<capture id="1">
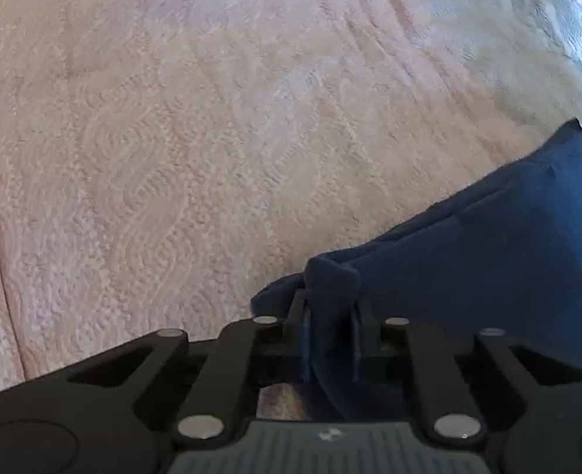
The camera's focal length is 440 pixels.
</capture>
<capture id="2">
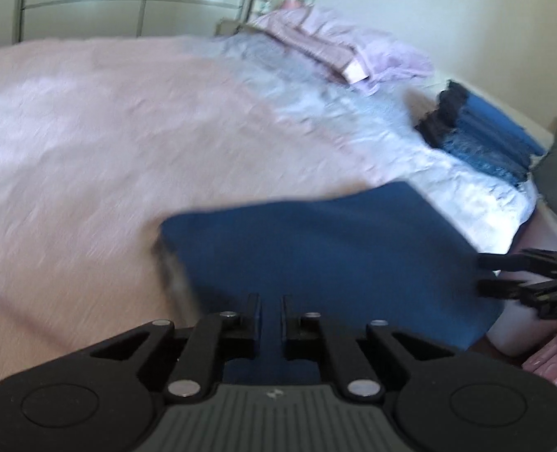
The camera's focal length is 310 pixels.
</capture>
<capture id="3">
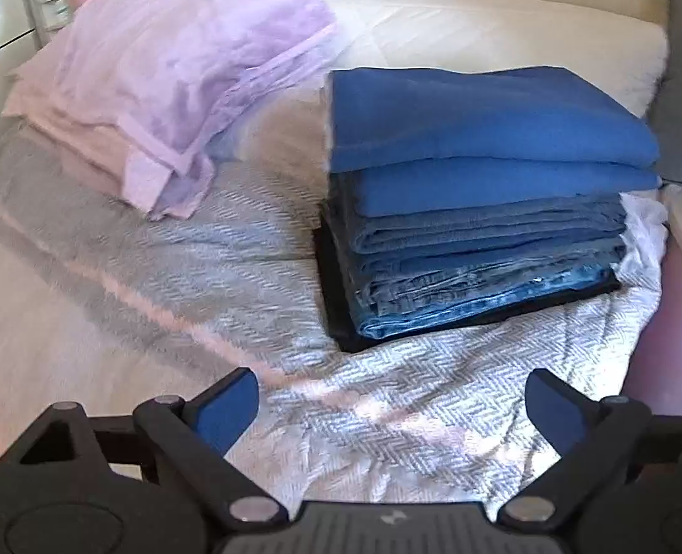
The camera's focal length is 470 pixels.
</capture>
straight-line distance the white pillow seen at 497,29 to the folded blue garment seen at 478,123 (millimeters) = 450
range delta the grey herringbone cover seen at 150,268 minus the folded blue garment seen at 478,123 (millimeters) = 282
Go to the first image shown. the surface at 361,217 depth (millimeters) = 196
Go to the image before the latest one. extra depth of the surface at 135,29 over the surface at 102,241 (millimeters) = 1426
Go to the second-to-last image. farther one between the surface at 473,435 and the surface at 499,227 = surface at 499,227
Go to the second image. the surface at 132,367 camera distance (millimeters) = 64
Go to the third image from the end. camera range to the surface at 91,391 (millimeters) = 70
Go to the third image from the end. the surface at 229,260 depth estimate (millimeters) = 161
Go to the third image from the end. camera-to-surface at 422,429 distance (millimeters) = 62
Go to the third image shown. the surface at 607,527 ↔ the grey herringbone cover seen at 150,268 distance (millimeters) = 682
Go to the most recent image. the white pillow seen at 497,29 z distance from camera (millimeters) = 684
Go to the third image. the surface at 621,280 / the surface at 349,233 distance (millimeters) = 346
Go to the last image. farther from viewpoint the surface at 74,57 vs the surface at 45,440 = surface at 74,57
